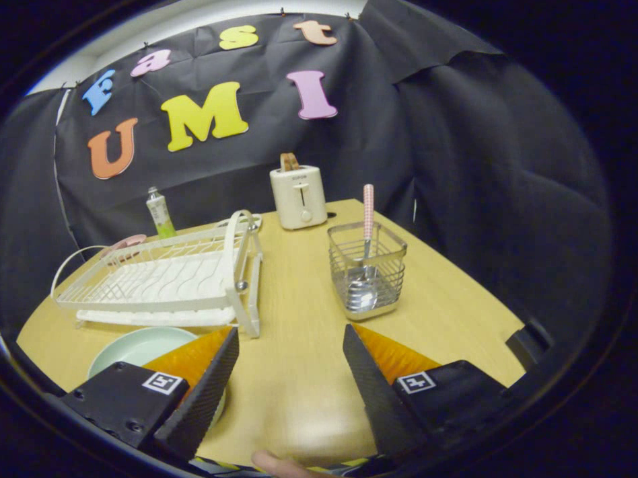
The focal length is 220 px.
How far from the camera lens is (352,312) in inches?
9.79

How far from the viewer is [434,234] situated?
33.16 inches

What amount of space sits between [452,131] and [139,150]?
1.199 metres

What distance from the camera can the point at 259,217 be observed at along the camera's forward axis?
2.193ft

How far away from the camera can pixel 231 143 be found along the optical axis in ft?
2.305

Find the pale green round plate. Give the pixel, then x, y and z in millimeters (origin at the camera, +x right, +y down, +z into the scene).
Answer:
(136, 346), at (-240, 167, 174)

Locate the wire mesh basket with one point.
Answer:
(367, 277)

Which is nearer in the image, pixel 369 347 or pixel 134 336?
pixel 369 347

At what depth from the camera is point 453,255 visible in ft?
2.378

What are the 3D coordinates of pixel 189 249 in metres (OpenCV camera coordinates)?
(-0.340, 0.031, 0.500)

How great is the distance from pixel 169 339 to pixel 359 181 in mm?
874

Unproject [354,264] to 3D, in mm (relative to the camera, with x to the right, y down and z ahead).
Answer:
(37, 30, 224)

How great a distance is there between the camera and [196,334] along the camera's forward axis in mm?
224

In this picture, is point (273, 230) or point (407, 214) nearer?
point (273, 230)

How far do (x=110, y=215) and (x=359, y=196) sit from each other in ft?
3.750

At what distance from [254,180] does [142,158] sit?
1.687 feet

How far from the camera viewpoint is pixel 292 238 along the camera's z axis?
1.734ft

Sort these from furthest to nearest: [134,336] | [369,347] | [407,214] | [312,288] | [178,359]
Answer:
[407,214] → [312,288] → [134,336] → [369,347] → [178,359]

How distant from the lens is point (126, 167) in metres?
0.584

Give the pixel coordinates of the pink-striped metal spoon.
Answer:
(368, 212)
